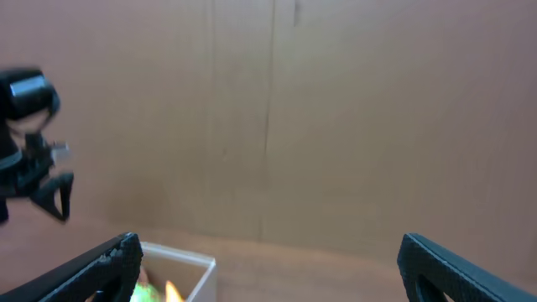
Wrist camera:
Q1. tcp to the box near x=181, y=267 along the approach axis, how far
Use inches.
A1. ~10.8 in

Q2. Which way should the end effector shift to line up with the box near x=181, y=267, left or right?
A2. Left

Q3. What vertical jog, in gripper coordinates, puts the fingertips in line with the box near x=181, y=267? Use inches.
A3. 12.4 in down

